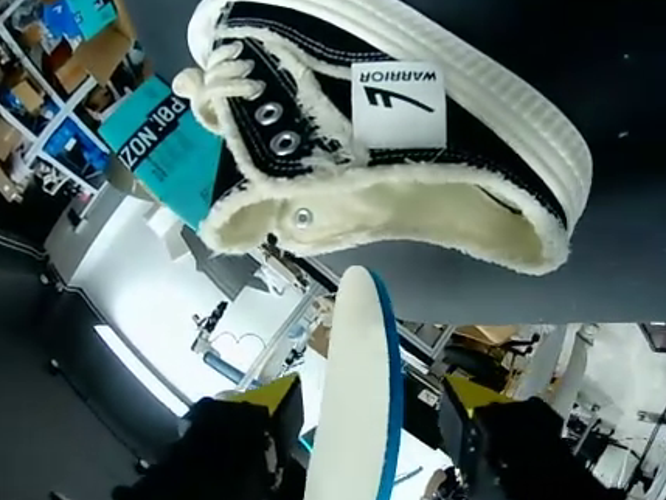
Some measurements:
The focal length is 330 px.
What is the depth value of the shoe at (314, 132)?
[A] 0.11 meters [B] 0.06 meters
A
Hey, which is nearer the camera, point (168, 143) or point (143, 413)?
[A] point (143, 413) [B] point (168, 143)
B
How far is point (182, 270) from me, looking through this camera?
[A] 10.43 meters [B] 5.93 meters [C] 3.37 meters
C
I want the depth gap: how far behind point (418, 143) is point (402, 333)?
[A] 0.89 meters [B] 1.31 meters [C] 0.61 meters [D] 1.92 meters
B
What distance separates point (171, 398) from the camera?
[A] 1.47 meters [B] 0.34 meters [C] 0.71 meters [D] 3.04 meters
D
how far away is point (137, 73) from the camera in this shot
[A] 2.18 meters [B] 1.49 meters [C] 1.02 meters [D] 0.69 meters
A
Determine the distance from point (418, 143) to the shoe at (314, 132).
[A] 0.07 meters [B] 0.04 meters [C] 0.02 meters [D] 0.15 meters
B
